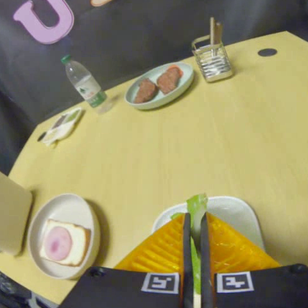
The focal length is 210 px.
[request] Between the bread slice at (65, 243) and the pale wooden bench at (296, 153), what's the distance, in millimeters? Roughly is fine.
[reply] 433mm
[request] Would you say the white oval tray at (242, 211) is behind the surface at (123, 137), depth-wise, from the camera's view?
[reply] no
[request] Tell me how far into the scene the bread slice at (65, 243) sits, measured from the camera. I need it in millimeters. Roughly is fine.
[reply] 335mm
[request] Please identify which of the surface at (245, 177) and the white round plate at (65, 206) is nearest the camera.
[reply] the surface at (245, 177)
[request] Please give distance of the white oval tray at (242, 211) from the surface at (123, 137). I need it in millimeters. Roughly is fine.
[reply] 361mm
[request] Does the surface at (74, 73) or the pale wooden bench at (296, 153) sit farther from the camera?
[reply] the surface at (74, 73)
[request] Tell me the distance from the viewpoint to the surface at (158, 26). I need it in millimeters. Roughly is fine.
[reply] 653mm
